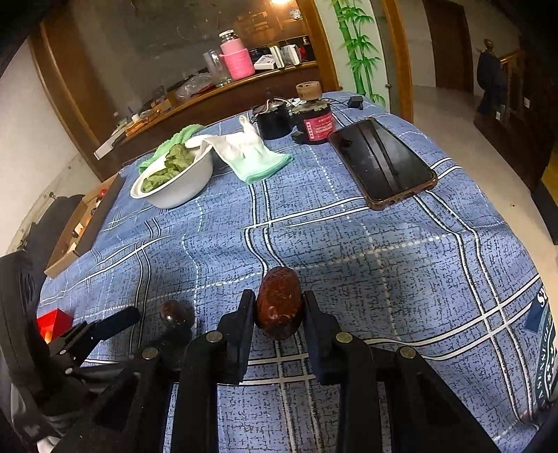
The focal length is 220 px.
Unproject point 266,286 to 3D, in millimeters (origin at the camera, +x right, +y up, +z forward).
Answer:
(-5, -25, 115)

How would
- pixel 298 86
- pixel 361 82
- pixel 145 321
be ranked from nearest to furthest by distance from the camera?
pixel 145 321 → pixel 298 86 → pixel 361 82

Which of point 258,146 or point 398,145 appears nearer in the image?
point 398,145

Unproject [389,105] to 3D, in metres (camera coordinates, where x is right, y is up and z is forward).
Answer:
(0.444, 0.530, 0.630)

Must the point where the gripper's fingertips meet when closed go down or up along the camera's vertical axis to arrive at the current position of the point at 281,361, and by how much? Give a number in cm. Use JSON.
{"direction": "down", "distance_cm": 4.3}

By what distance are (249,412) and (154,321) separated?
0.13 meters

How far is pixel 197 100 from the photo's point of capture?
585 millimetres

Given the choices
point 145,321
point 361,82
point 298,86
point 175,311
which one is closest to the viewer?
point 175,311

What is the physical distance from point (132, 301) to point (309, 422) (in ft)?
0.71

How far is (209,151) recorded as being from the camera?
0.844 feet

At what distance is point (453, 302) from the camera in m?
0.10

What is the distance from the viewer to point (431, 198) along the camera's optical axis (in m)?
0.15

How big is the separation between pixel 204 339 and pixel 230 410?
84mm

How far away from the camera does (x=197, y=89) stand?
2.377ft

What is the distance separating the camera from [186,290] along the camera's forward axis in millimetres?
189

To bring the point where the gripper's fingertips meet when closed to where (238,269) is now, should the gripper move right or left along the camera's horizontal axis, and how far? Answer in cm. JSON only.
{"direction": "left", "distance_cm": 3.4}

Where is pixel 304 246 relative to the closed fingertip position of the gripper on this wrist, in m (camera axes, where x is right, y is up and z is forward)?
(0.019, 0.032, 0.022)

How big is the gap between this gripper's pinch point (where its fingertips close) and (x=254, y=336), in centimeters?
3.8

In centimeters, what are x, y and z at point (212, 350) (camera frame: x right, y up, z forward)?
(-2.3, -4.0, 6.8)

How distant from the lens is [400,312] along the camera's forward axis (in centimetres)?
11.9

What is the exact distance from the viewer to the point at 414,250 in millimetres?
129

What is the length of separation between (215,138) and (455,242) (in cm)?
30.3

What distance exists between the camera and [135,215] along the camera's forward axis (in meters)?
0.33

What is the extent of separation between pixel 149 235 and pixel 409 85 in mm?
791

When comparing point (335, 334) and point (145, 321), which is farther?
point (145, 321)

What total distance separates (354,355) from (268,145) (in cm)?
32.3

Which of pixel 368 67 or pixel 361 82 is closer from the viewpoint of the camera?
pixel 368 67
